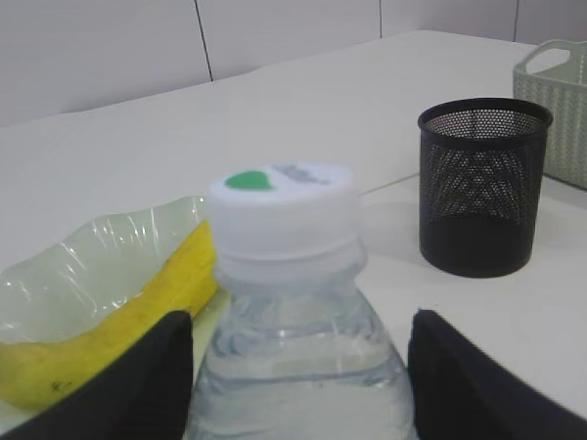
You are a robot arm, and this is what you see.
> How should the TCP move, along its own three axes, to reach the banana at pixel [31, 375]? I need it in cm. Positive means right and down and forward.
[-13, 8, 10]
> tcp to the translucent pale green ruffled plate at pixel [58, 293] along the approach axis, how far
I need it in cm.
19
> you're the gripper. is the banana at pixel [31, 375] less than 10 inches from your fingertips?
yes
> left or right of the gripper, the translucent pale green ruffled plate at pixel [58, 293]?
left
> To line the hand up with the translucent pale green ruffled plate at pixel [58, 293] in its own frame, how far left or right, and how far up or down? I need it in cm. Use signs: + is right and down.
[-16, 9]
